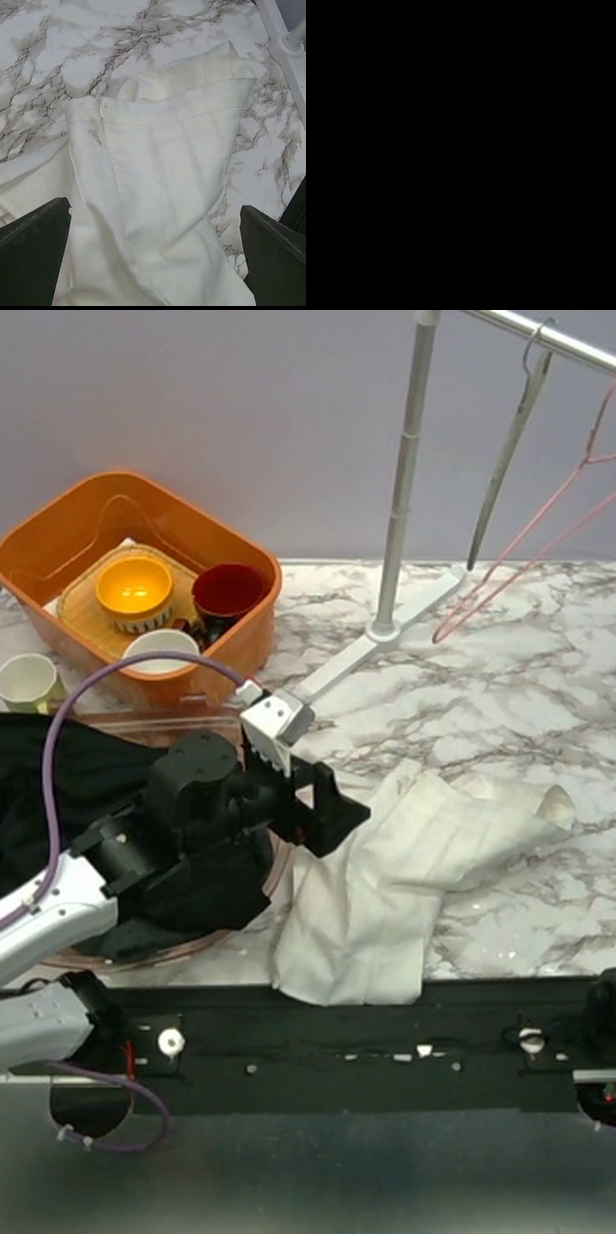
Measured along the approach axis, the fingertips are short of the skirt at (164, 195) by 10.5 centimetres.
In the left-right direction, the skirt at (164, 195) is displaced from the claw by 0.5 centimetres right.
